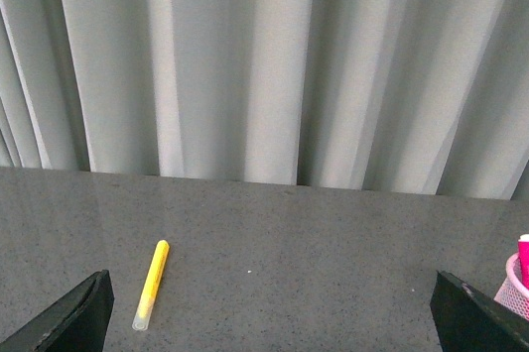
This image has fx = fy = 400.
The cup near (528, 301) within 20 inches of the fingers' ends? Yes or no?
Answer: Yes.
